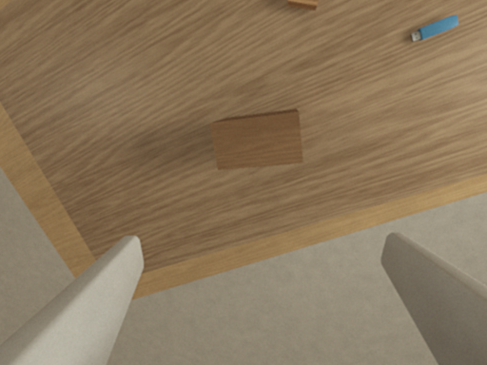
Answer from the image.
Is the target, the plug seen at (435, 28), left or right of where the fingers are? That's right.
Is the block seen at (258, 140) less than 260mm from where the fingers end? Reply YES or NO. YES
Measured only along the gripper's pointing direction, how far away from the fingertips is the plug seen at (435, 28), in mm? 156mm in the pointing direction.
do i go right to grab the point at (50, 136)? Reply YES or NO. NO
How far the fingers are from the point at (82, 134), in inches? It's 12.6in.
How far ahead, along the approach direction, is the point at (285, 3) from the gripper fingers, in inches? Close to 7.6in.
